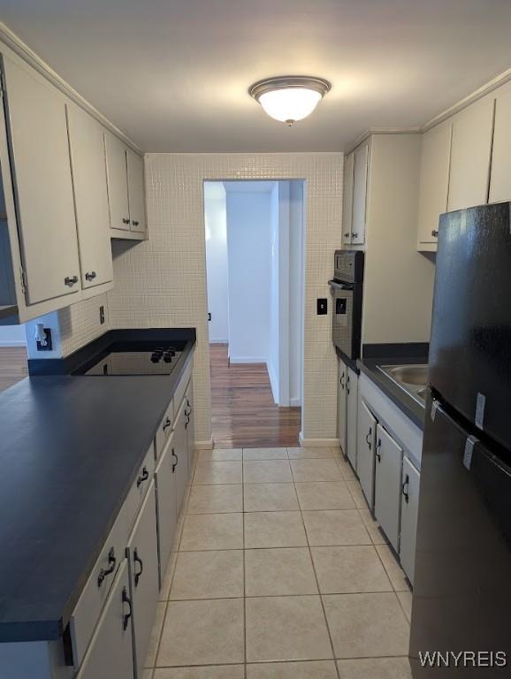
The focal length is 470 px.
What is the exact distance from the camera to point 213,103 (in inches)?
85.1

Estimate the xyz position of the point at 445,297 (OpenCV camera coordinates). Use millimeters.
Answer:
(557, -123, 1388)

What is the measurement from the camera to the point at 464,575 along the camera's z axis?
128cm

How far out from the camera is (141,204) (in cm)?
329

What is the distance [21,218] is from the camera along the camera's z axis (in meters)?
1.50

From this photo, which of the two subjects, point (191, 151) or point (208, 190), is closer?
point (191, 151)

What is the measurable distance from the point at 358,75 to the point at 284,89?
11.3 inches

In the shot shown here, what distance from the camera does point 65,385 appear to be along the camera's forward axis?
2.45 meters

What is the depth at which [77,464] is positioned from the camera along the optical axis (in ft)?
5.23

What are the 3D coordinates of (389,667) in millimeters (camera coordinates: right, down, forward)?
(523, 1284, 1846)

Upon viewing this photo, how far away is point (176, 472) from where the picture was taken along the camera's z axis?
2615 millimetres

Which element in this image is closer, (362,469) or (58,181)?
(58,181)

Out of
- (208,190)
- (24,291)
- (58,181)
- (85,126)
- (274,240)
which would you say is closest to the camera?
(24,291)

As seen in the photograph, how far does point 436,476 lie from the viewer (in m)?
1.47

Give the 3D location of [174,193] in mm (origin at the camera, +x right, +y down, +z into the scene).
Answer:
(-586, -1060, 3420)

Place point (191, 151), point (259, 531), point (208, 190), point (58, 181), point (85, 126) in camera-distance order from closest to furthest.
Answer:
point (58, 181) → point (85, 126) → point (259, 531) → point (191, 151) → point (208, 190)

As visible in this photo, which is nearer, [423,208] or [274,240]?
[423,208]

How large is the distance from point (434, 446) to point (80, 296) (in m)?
1.54

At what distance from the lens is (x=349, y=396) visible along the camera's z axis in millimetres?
3342

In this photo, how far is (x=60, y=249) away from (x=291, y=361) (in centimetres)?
329

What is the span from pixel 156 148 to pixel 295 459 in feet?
8.07

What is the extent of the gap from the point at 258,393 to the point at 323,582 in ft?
9.86

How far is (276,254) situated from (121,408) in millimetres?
3234
